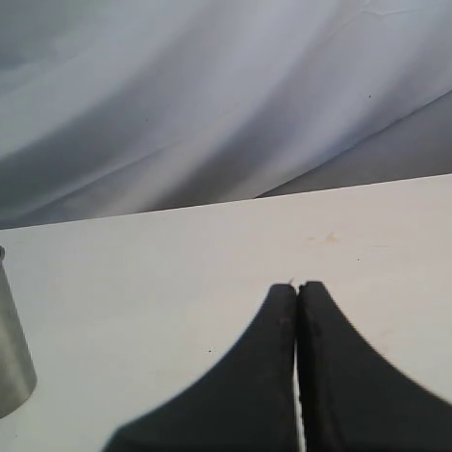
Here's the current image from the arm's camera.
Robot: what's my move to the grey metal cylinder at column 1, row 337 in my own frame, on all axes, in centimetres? 21.1 centimeters left; 13.5 centimeters down; 18.9 centimeters forward
